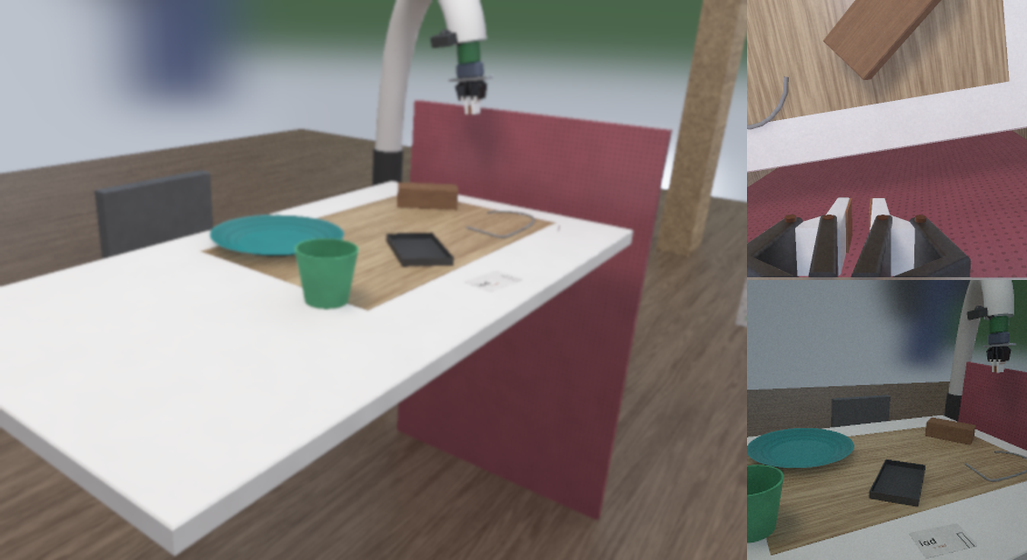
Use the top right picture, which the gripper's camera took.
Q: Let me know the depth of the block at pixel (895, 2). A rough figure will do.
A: 26 centimetres
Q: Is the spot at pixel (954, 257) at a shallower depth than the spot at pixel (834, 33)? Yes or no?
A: yes
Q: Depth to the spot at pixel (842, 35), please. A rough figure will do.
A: 27 centimetres
